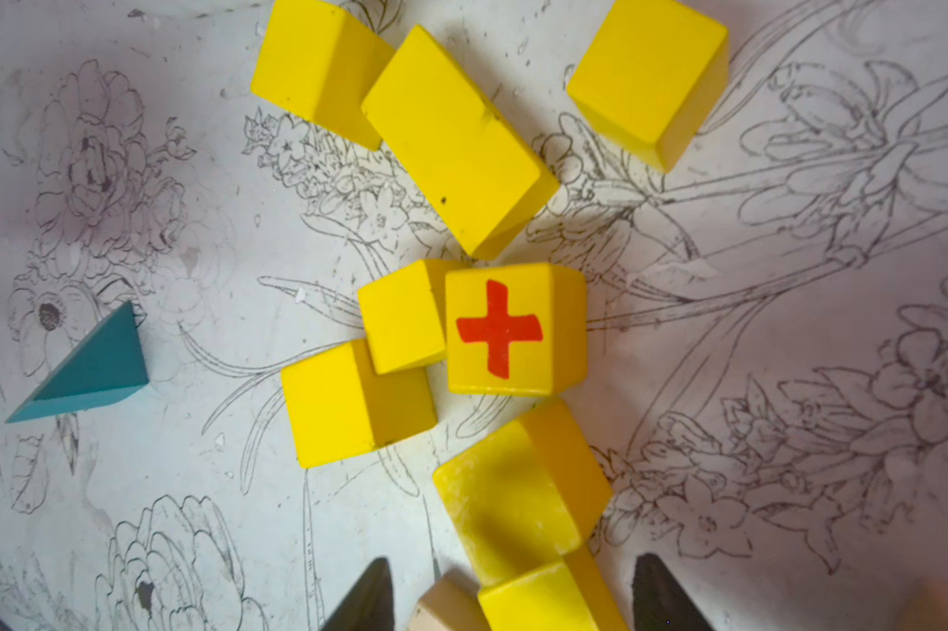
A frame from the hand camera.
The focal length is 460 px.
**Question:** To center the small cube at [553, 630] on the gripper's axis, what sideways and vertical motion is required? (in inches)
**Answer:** It's 0.4 inches right and 1.3 inches down in the gripper's frame.

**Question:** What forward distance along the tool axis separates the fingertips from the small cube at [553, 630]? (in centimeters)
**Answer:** 1.2 centimeters from the fingertips.

